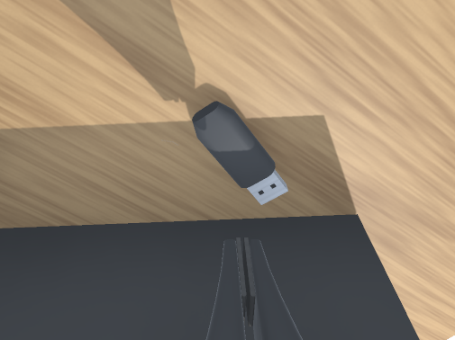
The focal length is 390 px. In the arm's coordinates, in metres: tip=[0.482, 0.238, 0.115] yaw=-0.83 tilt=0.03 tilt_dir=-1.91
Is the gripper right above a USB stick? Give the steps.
USB stick: at (238, 151)
Going straight down, the gripper lands at: (232, 177)
Gap right in the image ≈ 0.002 m
Gap up in the image ≈ 0.013 m
Image right, in the arm's axes = (cos(yaw), sin(yaw)) = (cos(-0.83), sin(-0.83)) = (0.675, -0.738)
Image up, in the arm's axes = (-sin(yaw), cos(yaw)) = (0.738, 0.675)
Move = gap right × image right + gap up × image up = 0.002 × (0.675, -0.738) + 0.013 × (0.738, 0.675) = (0.011, 0.007) m
Goal = tip + move = (0.482, 0.238) + (0.011, 0.007) = (0.493, 0.245) m
Length of the move = √(0.011² + 0.007²) = 0.013 m
Lined up (within 0.02 m)? 0.013 < 0.02, so yes
